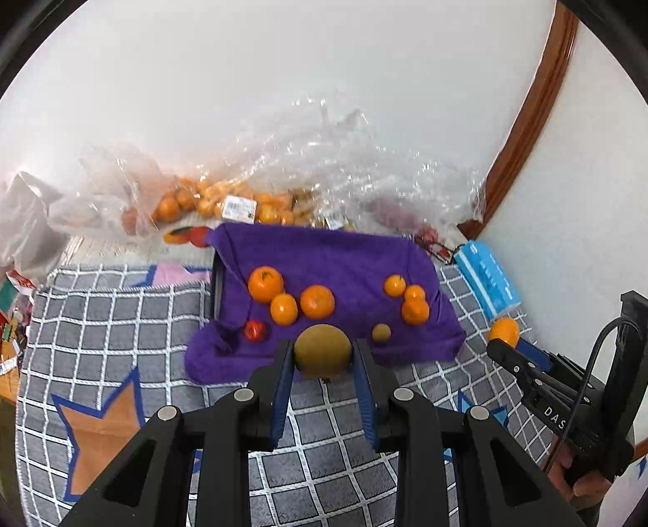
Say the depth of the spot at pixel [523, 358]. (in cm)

Its depth is about 14.5 centimeters.

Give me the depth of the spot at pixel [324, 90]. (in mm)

Roughly 371 millimeters.

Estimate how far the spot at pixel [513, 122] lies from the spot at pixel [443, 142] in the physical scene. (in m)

~0.264 meters

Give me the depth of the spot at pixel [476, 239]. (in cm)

About 69.1 centimeters from the camera.

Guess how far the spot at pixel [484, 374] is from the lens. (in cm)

Close to 30.5 centimeters.

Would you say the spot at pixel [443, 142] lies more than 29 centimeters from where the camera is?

yes

